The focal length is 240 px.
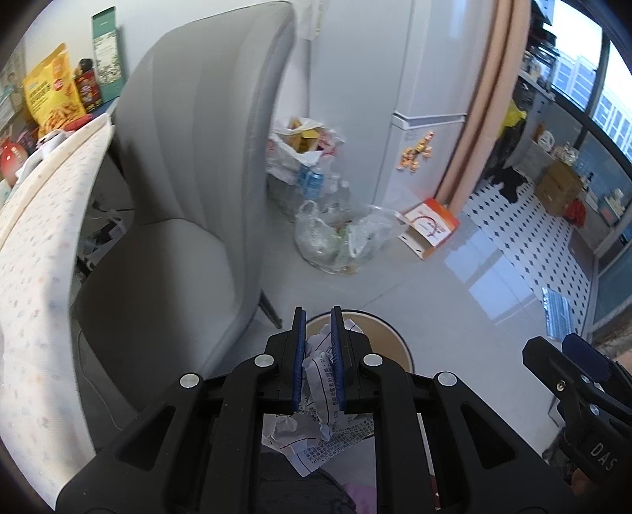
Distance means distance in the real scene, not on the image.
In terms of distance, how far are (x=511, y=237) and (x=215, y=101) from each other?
1651 mm

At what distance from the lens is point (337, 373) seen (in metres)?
0.081

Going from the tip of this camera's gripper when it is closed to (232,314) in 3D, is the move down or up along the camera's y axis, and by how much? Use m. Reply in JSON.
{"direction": "down", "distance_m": 0.076}

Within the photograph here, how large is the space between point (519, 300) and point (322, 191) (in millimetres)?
1142

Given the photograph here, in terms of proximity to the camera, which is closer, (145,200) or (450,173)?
(145,200)

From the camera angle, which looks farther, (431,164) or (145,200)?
(431,164)

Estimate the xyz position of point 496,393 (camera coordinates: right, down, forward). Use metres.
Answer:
(0.751, 0.581, 0.671)

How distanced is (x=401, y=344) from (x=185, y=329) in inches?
15.85

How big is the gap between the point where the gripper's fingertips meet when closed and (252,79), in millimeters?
233

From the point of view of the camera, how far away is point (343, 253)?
0.889 meters

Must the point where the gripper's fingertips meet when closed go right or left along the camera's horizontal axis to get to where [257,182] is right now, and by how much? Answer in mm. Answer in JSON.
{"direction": "left", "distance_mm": 65}

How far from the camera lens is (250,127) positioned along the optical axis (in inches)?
8.39

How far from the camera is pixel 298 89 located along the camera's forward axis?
0.899 meters

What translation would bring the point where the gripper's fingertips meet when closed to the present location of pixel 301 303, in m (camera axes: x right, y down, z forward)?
(-0.054, 0.153, 0.762)

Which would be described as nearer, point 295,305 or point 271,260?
point 295,305

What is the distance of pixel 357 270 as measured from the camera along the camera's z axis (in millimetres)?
979

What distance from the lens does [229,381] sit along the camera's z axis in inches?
2.53

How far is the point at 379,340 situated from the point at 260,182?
1.242 ft

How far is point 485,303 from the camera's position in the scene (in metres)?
0.913

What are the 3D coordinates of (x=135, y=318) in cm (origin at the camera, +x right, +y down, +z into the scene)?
(-36.6, 13.2, 38.1)

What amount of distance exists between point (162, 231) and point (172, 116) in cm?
27.9

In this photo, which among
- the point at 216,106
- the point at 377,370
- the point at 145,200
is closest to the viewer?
the point at 377,370

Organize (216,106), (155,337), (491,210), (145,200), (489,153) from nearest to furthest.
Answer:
1. (216,106)
2. (155,337)
3. (145,200)
4. (489,153)
5. (491,210)

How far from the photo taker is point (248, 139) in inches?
8.62

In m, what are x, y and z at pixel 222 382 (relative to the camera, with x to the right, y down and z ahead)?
(-0.032, 0.044, 0.071)

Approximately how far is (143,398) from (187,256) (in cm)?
31.4

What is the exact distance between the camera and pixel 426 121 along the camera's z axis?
66.4 cm
